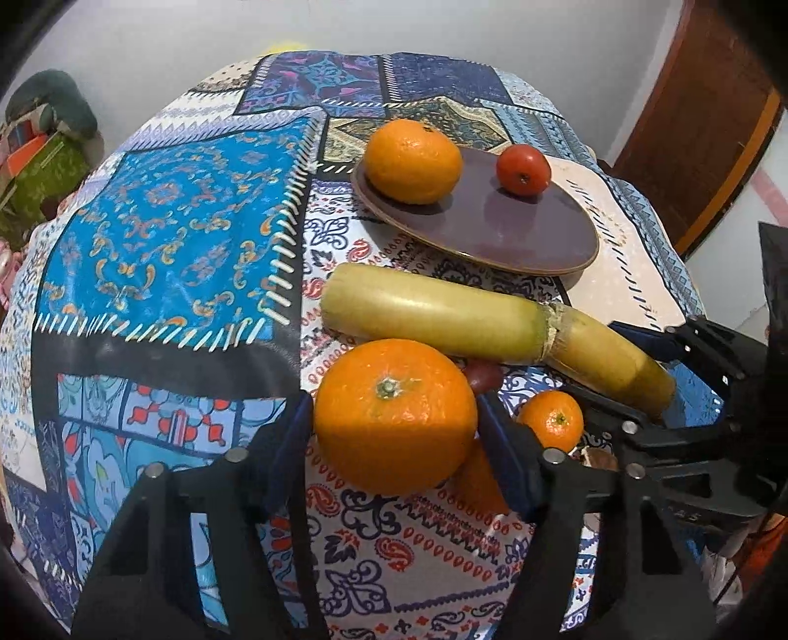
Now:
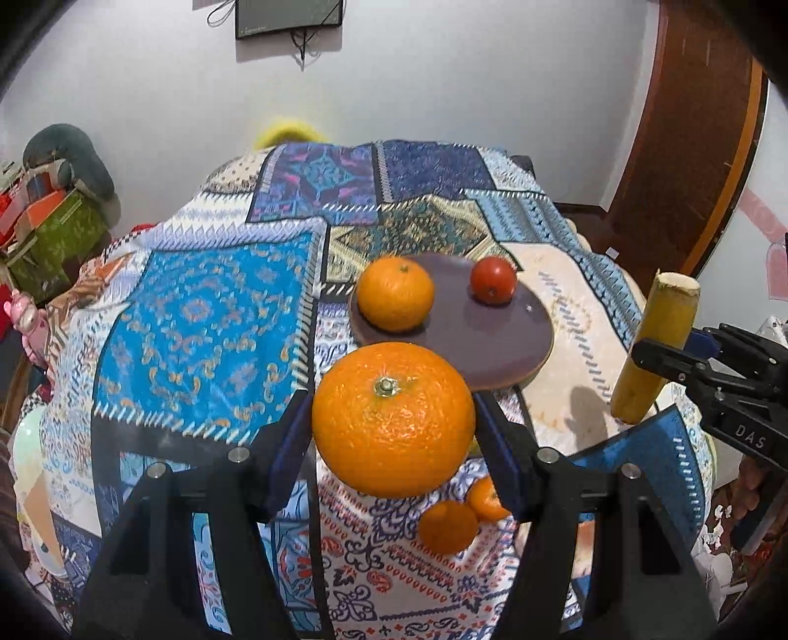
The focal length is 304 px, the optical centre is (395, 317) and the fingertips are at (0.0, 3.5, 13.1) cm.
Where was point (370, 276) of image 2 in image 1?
[383, 134]
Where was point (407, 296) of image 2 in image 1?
[431, 156]
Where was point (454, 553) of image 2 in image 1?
[499, 508]
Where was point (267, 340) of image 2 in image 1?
[245, 215]
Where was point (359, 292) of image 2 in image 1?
[366, 157]
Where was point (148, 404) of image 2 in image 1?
[92, 306]
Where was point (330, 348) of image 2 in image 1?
[325, 223]
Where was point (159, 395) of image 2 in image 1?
[104, 292]
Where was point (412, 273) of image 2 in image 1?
[437, 135]
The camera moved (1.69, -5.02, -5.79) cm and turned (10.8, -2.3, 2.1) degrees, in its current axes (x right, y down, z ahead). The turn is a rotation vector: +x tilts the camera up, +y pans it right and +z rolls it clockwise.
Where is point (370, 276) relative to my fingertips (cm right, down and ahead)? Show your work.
Same point in image 1: (383, 134)
Lens distortion: too large to triangulate
Depth by eye ≈ 24.7 cm
Right of the camera = (x - centre x) * depth / focal length = (370 - 395) * 24.7 / 304 = -2.0 cm
Down from the camera = (y - centre y) * depth / focal length = (276 - 317) * 24.7 / 304 = -3.3 cm
Offset = (right, down, depth) - fingertips = (-2.0, -3.3, 24.7) - (0.0, 3.5, 13.1) = (-2.0, -6.8, 11.6) cm
Would the fingertips close on that exact spot? no
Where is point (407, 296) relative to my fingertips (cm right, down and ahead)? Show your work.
Same point in image 1: (431, 156)
Lens distortion: too large to triangulate
Depth by eye ≈ 24.2 cm
Right of the camera = (x - centre x) * depth / focal length = (407 - 395) * 24.2 / 304 = 1.0 cm
Down from the camera = (y - centre y) * depth / focal length = (296 - 317) * 24.2 / 304 = -1.7 cm
Offset = (right, down, depth) - fingertips = (1.0, -1.7, 24.2) - (0.0, 3.5, 13.1) = (1.0, -5.2, 11.1) cm
Would the fingertips close on that exact spot? no
